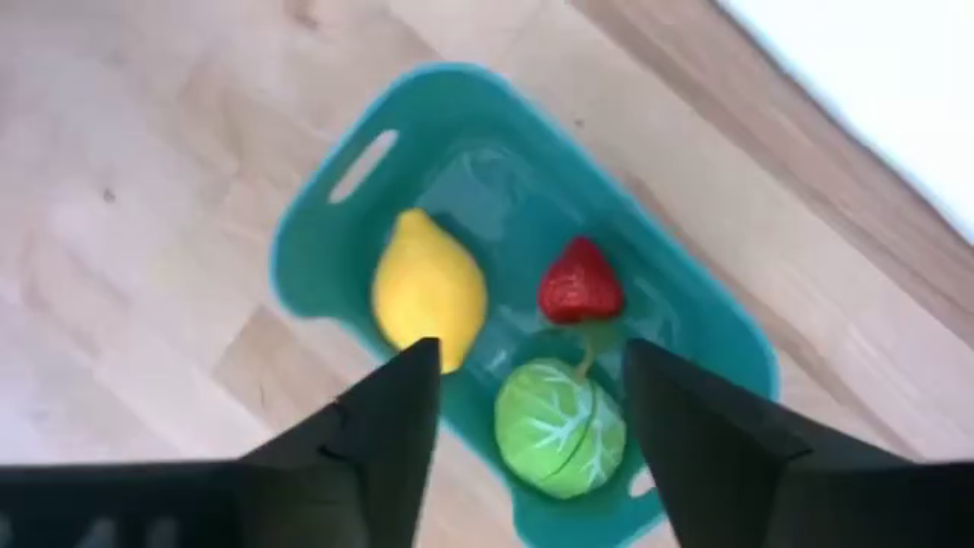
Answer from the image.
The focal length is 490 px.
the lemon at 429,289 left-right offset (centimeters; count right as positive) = -3.1
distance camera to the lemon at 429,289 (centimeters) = 16.6
